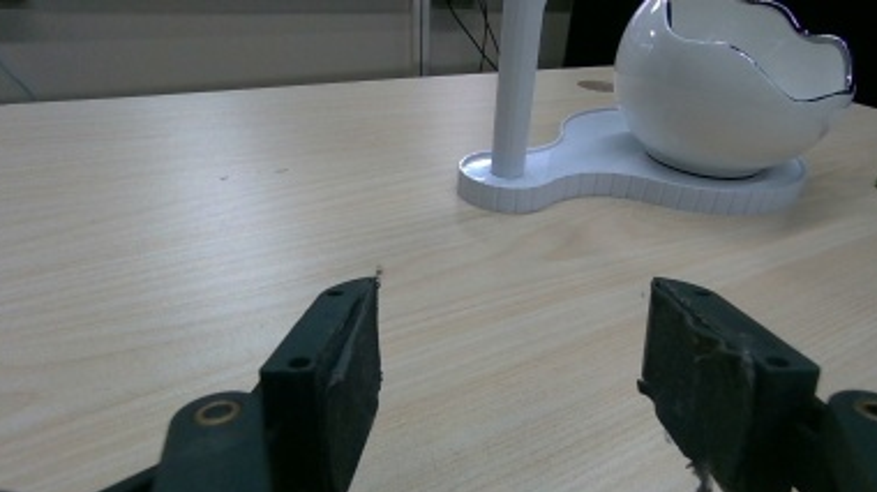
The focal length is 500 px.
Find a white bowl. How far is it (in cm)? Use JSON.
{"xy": [737, 84], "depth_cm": 25.3}
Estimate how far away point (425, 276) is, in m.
0.224
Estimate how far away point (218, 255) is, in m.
0.227
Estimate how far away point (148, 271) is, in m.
0.213
